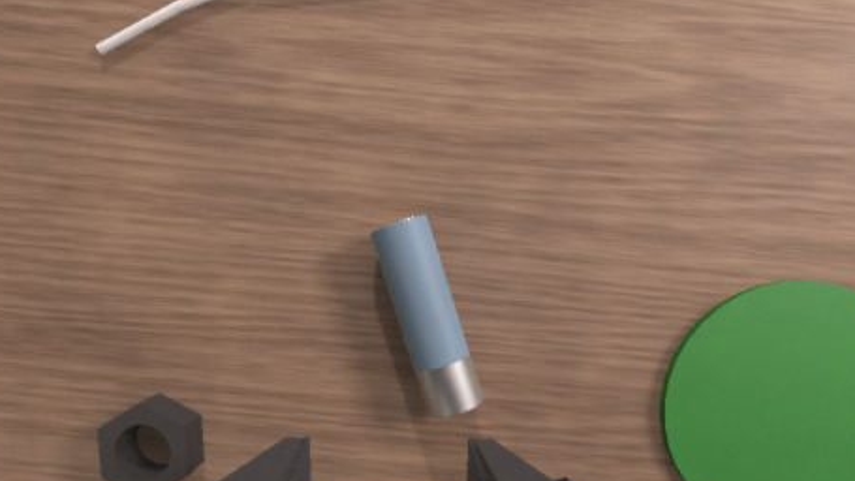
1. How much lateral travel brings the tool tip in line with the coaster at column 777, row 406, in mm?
145 millimetres to the right
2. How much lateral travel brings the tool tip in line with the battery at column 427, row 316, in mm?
13 millimetres to the right
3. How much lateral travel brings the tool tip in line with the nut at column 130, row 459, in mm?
98 millimetres to the left
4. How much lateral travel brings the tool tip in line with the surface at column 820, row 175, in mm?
158 millimetres to the right
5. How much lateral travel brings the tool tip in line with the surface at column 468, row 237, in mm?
30 millimetres to the right
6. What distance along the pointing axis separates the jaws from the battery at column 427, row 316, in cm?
2.8 centimetres
